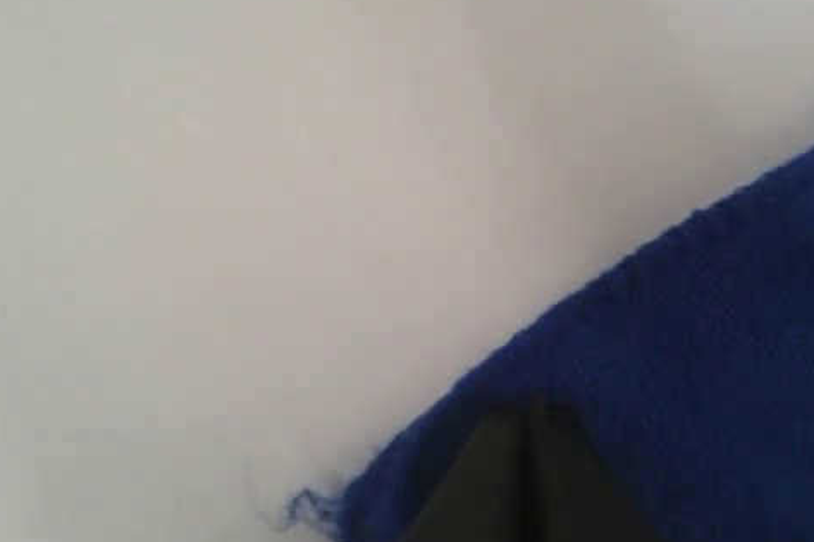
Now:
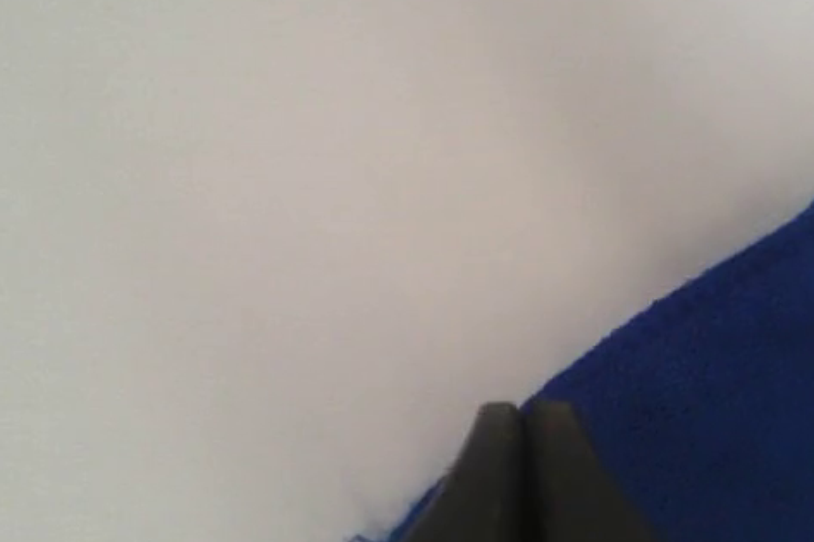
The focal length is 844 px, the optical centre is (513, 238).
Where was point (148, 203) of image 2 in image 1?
[45, 64]
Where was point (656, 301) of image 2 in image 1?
[675, 209]
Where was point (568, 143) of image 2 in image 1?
[573, 15]
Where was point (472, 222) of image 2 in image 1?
[451, 105]
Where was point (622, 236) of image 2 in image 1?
[635, 129]
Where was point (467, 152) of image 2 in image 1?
[448, 19]
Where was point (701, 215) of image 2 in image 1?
[732, 108]
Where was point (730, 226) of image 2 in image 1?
[767, 122]
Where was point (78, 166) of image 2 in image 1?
out of view
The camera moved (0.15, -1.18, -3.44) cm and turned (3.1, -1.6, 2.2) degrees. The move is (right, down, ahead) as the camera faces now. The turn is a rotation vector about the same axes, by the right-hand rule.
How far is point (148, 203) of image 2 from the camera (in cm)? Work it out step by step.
Same point in image 1: (45, 64)
Lens distortion: small
With the camera's turn undone = (45, 64) rotated by (-3.1, 1.6, -2.2) degrees = (74, 130)
Disparity in x = 74 - 148 = -74 px
Pixels from centre = 74 - 513 = -439 px
Depth = (focal length * move right - pixels from centre * move ahead) / disparity = (844 * 0.15 - (-439) * (-3.44)) / (-74) = (126.6 - 1510.16) / (-74) = -1383.56 / (-74) = 18.7 cm
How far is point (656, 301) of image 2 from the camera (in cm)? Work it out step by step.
Same point in image 1: (675, 209)
Lens distortion: small
With the camera's turn undone = (675, 209) rotated by (-3.1, 1.6, -2.2) degrees = (699, 248)
Disparity in y = 248 - 301 = -53 px
Pixels from centre = 248 - 238 = 10 px
Depth = (focal length * move down - pixels from centre * move ahead) / disparity = (844 * (-1.18) - 10 * (-3.44)) / (-53) = (-995.92 - (-34.4)) / (-53) = -961.52 / (-53) = 18.1 cm
